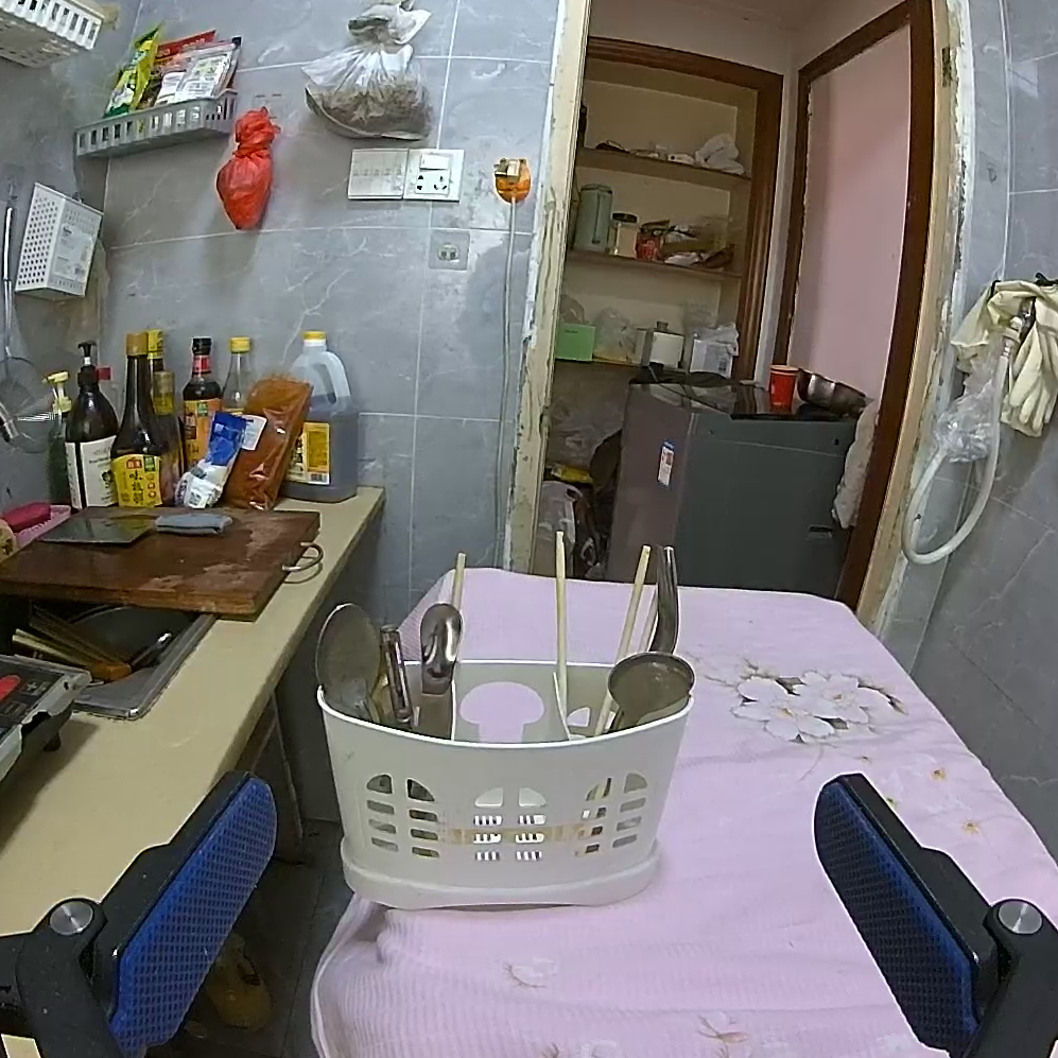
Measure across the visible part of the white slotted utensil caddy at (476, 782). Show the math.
True span ≈ 17.4 cm
Edge pixels: (335, 785), (671, 780)
Span in pixels = √((671 − 335)² + (785 − 780)²) = 336 px
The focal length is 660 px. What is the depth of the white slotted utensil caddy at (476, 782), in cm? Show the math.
Distance = focal length × true span ÷ span in pixels = 660 × 17.4 ÷ 336 = 34.2 cm
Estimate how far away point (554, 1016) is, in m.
0.264
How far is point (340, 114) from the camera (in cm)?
70.3
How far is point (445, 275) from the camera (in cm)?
89.4
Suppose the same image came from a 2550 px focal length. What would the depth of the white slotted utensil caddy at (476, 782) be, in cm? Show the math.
Distance = focal length × true span ÷ span in pixels = 2550 × 17.4 ÷ 336 = 132.1 cm
